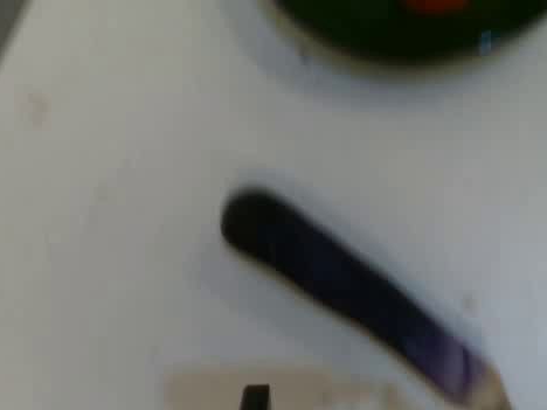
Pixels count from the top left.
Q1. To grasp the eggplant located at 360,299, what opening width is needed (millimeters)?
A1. Approx. 32 mm

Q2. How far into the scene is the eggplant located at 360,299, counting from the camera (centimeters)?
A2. Approx. 39.6 cm

